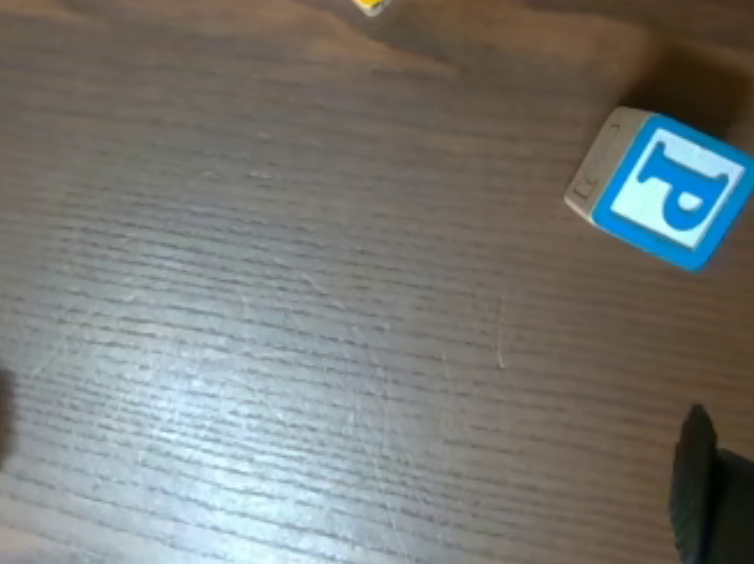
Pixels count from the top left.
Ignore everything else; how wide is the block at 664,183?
38 mm.
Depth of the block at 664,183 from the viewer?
176 mm.
